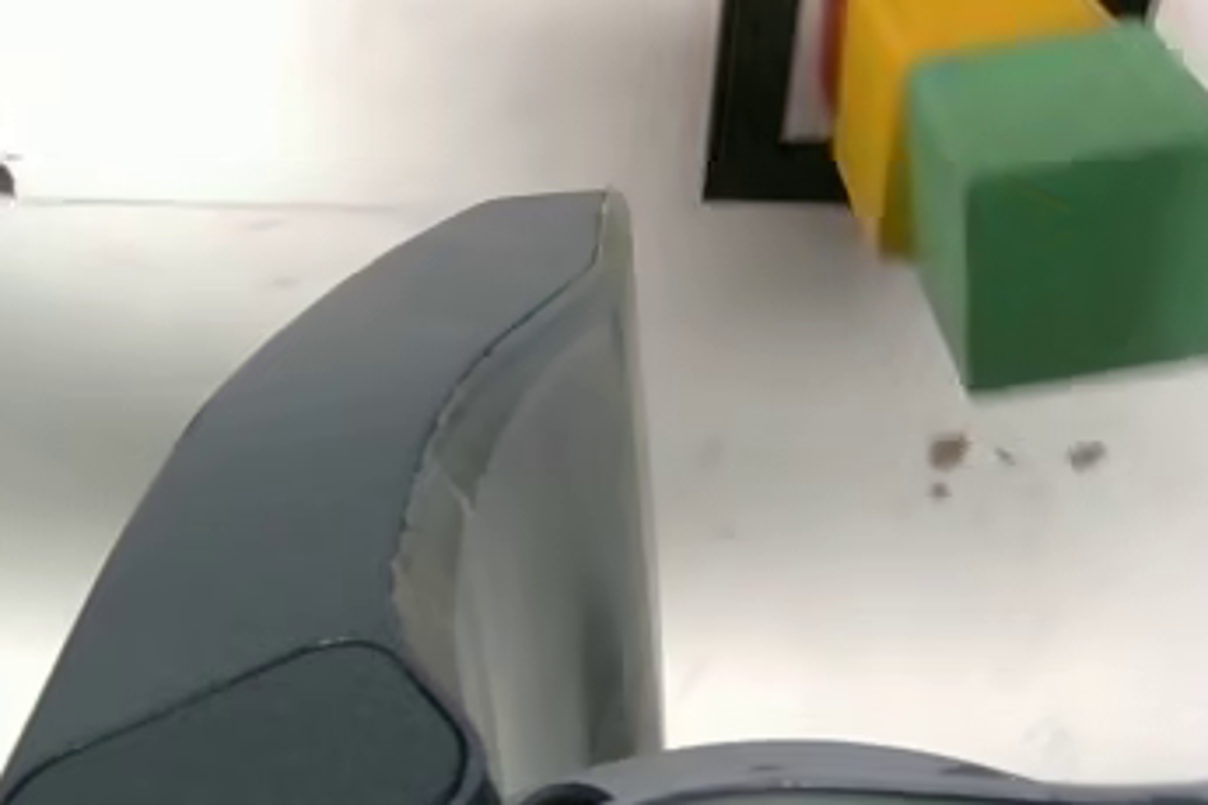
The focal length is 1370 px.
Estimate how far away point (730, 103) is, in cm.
31.2
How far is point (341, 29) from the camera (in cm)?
29.7
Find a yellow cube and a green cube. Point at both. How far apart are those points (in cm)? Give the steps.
Yellow cube: pixel (915, 12), depth: about 24.0 cm
Green cube: pixel (1080, 169), depth: about 19.9 cm
Difference across the image: about 3.6 cm
Depth difference = 24.0 - 19.9 = 4.1 cm
Straight-line distance = sqrt(difference across the image^2 + depth difference^2) = sqrt(3.6^2 + 4.1^2) = 5.5 cm
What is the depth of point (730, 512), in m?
0.384
